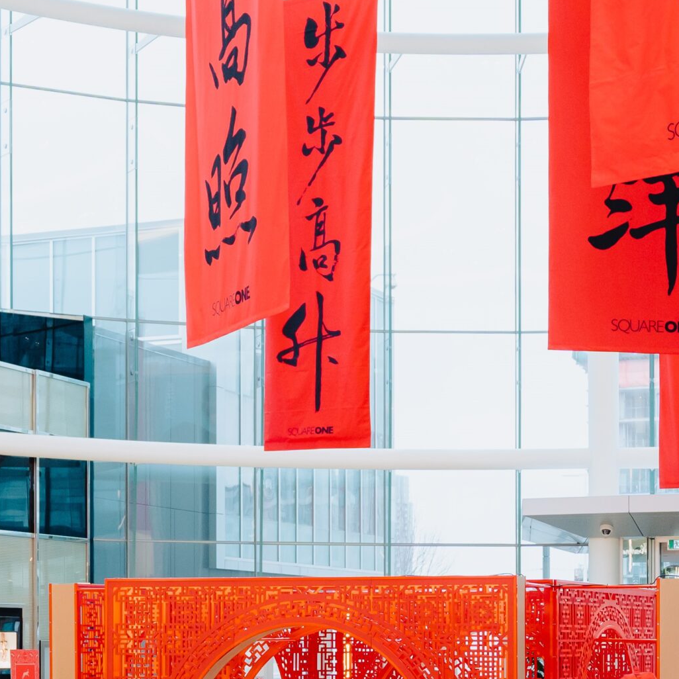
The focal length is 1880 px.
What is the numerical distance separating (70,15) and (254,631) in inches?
477

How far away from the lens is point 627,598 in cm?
1405

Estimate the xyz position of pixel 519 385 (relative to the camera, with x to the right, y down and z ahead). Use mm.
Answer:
(2494, 636, 26192)

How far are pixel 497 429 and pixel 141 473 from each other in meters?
5.16

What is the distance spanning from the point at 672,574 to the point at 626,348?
17.5 metres

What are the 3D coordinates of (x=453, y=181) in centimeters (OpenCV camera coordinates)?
(160, -222, 2632)

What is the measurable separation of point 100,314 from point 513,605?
44.6ft

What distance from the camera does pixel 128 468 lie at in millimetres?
23825

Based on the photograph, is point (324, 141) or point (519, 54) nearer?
point (324, 141)

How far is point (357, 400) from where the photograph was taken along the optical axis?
11.9m

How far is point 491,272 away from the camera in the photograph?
2622 cm

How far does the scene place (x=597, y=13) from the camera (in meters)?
5.89

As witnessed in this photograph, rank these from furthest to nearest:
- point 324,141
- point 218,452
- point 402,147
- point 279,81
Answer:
point 402,147, point 218,452, point 324,141, point 279,81

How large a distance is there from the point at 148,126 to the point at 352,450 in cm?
646

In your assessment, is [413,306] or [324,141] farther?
[413,306]

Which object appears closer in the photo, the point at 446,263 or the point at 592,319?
the point at 592,319

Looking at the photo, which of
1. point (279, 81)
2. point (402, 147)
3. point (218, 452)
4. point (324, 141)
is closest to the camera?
point (279, 81)

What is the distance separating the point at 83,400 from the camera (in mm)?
23334

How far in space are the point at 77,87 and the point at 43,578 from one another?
6.82 m

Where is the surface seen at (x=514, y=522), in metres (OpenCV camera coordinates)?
(2.40, 2.51, 25.93)

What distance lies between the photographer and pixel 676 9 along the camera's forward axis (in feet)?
18.6

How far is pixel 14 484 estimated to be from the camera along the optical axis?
21.6 meters

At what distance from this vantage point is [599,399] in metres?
24.8
